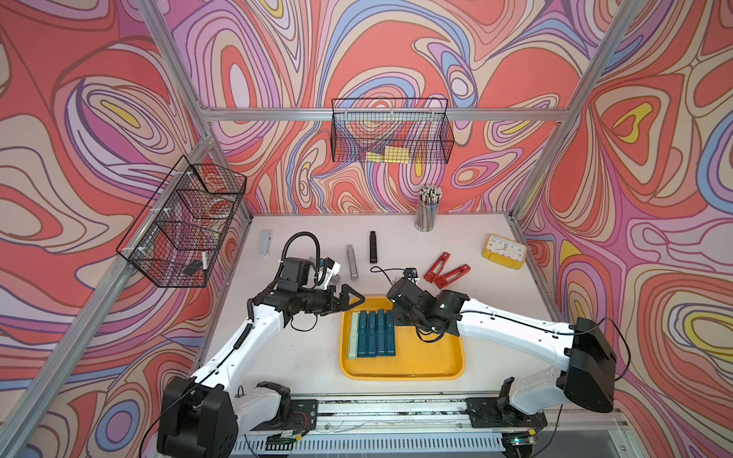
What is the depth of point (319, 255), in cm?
73.3
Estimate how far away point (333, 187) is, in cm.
116.8
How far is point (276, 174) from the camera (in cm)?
111.4
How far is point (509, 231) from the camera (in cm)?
118.1
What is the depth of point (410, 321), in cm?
67.0
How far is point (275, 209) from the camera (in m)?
1.250
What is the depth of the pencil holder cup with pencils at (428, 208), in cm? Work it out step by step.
Edges: (422, 233), (433, 184)
Physical size ≈ 20.8 cm
Apparent size = sqrt((433 - 422)^2 + (233 - 184)^2) = 50 px
Focal length ≈ 280 px
Distance from the camera = focal length * physical size / apparent size = 280 * 20.8 / 50 = 116.5 cm
